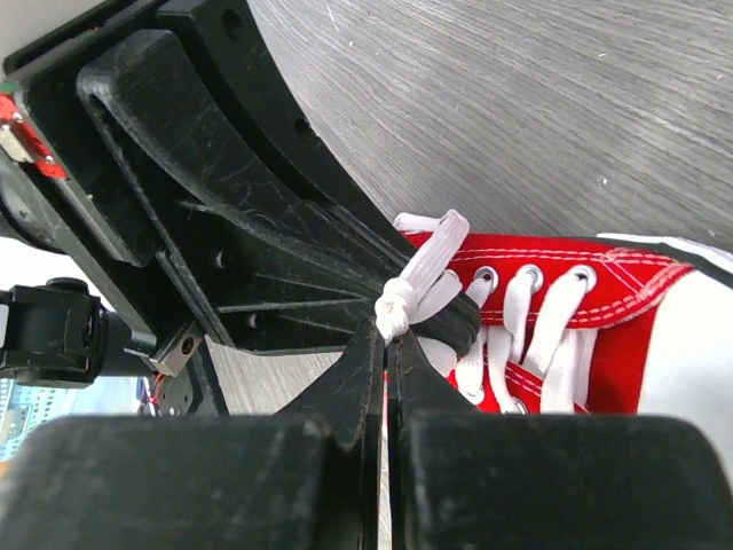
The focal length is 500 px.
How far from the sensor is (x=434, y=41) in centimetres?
27.7

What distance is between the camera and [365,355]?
4.37 inches

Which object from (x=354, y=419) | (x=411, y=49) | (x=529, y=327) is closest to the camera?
(x=354, y=419)

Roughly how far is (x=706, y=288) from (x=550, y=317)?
0.042 metres

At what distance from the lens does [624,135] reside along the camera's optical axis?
0.604 feet

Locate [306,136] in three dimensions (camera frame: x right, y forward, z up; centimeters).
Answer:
(-1.7, 14.4, 4.0)

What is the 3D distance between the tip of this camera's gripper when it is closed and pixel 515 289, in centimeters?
4.5

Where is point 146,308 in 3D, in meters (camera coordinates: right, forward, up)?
(-0.065, 0.151, -0.010)

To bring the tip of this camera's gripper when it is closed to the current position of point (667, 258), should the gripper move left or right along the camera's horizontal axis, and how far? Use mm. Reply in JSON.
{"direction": "right", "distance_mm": 74}

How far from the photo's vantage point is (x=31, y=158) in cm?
10.8

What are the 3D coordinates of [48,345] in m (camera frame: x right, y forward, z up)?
(-0.262, 0.423, -0.058)

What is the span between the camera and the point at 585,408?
0.141 m

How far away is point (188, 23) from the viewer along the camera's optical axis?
0.382 ft

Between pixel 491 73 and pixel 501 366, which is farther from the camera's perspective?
pixel 491 73

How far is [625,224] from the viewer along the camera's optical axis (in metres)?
0.179

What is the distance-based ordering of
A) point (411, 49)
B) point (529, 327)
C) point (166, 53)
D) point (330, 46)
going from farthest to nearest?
point (330, 46) → point (411, 49) → point (529, 327) → point (166, 53)

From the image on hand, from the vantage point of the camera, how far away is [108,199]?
11.6cm

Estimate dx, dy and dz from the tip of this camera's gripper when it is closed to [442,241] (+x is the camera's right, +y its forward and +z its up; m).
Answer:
(0.017, 0.002, 0.028)

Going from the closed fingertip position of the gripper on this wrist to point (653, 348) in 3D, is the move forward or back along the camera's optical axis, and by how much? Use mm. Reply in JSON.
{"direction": "back", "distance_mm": 24}

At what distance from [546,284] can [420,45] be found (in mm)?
194

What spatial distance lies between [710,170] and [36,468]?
193 millimetres

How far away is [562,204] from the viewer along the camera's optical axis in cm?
20.1

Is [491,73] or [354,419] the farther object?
[491,73]

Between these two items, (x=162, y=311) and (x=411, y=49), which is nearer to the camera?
(x=162, y=311)

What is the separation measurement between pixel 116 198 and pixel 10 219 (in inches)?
2.27

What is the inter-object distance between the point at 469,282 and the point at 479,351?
0.024 metres

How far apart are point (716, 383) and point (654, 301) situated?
0.024 meters
